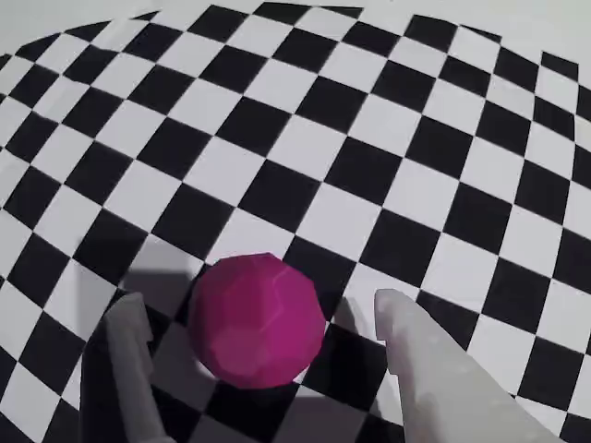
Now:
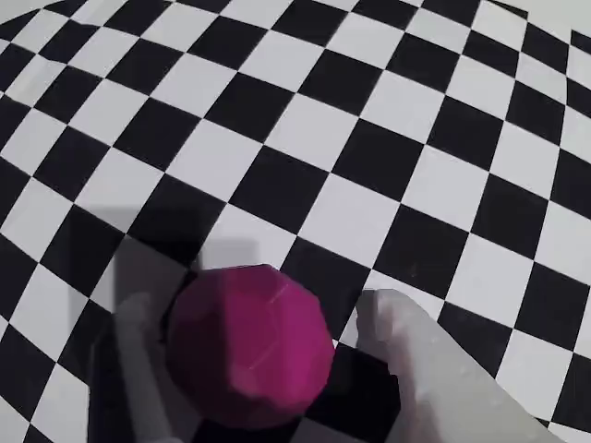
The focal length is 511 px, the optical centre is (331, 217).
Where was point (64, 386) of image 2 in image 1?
hidden
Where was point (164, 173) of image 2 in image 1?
[182, 182]
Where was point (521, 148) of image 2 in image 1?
[489, 159]
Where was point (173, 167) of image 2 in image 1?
[188, 177]
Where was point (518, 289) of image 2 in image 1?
[484, 280]
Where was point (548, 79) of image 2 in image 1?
[517, 98]
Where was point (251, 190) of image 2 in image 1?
[256, 197]
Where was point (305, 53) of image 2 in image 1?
[300, 79]
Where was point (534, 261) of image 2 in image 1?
[498, 256]
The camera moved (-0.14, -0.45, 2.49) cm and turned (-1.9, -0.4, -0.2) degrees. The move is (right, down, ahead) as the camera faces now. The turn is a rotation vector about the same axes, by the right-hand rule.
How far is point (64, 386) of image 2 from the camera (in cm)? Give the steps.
In image 1: hidden, so can't triangulate
Depth by eye ~ 10.4 cm
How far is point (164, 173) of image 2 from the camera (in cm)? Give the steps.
In image 1: (182, 182)
Lens distortion: too large to triangulate
Depth by eye ~ 13.1 cm
